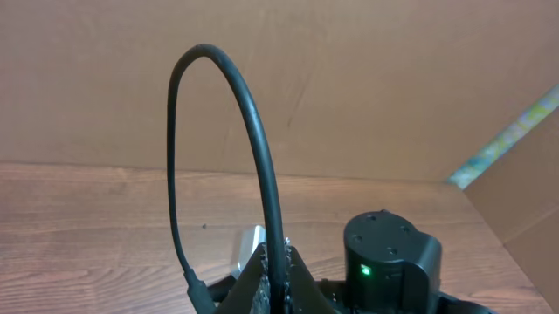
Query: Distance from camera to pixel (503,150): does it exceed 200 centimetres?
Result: No.
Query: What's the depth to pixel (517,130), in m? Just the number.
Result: 0.878
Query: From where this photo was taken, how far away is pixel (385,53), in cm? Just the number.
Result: 61.5
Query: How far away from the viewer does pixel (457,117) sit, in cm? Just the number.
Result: 80.6
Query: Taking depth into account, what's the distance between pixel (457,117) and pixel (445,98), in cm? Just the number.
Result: 10.4
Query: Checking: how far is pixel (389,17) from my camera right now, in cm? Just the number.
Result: 56.0
